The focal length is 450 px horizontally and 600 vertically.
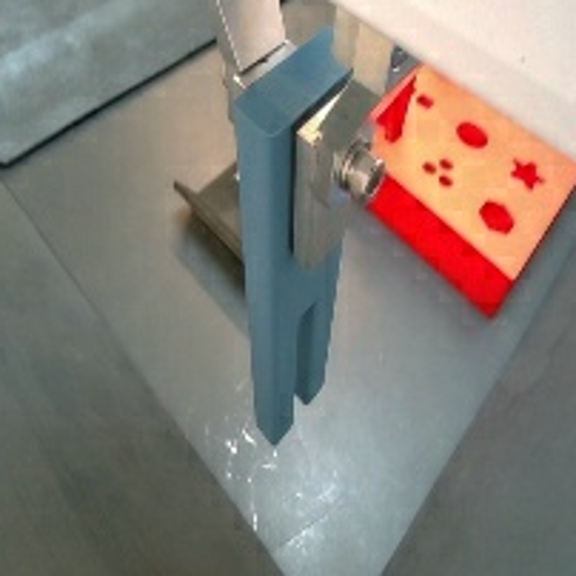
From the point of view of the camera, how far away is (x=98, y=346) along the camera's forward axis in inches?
14.72

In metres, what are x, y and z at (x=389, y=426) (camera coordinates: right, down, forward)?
(0.089, 0.092, 0.393)

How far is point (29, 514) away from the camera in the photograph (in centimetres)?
23.2

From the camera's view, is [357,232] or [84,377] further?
[357,232]

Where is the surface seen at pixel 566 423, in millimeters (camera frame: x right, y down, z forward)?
(208, 76, 336)

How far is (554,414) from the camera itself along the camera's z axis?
1.142ft

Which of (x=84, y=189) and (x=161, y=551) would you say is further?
(x=84, y=189)

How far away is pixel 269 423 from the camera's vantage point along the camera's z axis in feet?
0.721

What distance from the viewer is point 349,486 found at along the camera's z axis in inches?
14.36

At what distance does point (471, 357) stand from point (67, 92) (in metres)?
0.510

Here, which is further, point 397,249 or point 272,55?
point 397,249

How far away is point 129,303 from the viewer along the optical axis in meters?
0.429

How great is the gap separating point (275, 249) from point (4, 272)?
32.4 cm

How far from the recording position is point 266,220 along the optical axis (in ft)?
0.434

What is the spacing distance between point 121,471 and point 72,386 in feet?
0.220

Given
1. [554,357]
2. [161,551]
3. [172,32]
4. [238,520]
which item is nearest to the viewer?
[161,551]

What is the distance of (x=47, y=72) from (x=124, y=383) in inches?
13.16

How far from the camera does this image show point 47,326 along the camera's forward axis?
349 millimetres

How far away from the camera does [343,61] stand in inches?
4.83

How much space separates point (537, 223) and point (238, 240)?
0.983 feet

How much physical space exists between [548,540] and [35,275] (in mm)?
425

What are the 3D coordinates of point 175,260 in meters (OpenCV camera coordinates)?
(-0.117, -0.021, 0.458)

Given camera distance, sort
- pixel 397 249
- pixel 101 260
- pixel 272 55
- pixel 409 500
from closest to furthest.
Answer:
1. pixel 272 55
2. pixel 409 500
3. pixel 101 260
4. pixel 397 249
